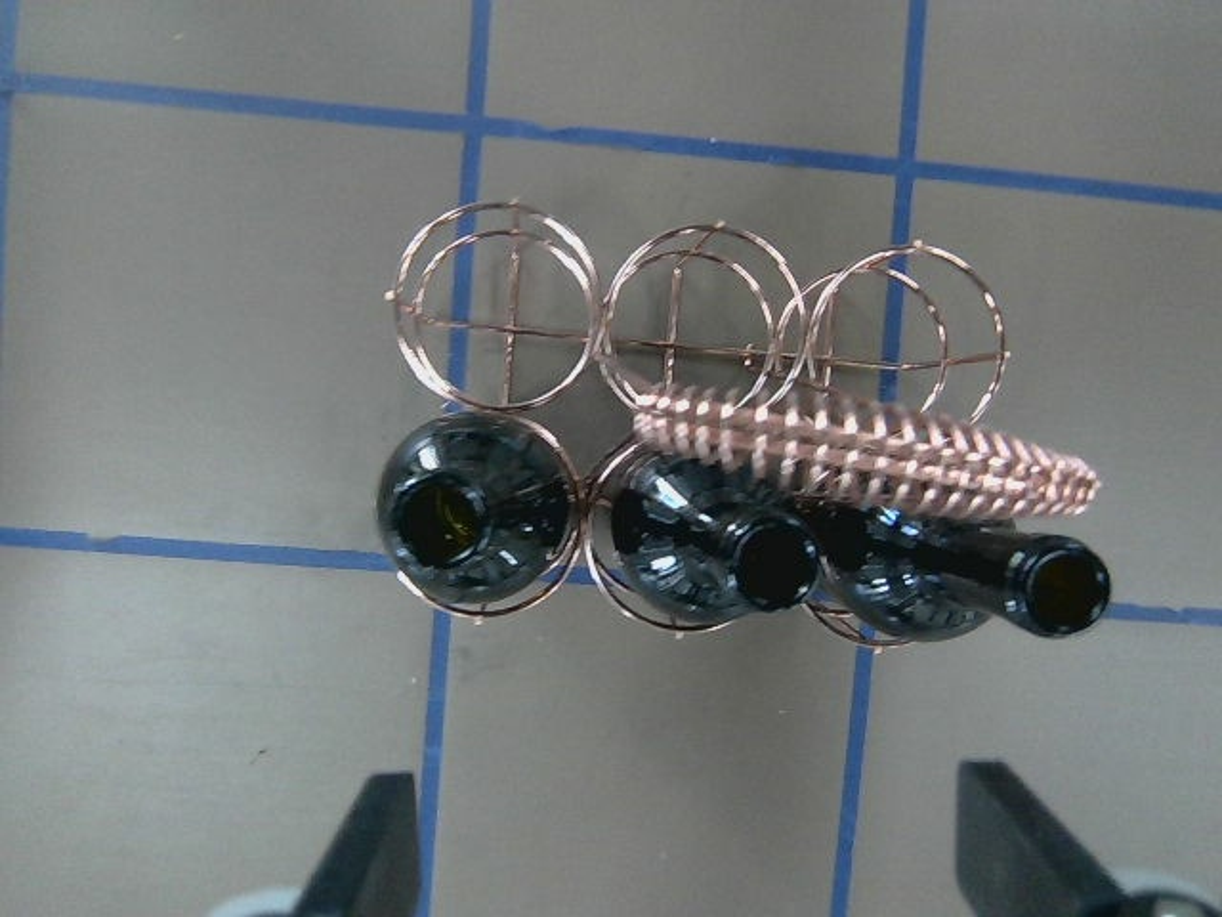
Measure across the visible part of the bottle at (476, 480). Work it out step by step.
True span ≈ 6.8 cm
Endpoints: (476, 413), (476, 602)
Span in the image = 602 − 413 = 189 px
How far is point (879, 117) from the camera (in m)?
0.482
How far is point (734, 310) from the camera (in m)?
0.482
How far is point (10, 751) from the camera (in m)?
0.474
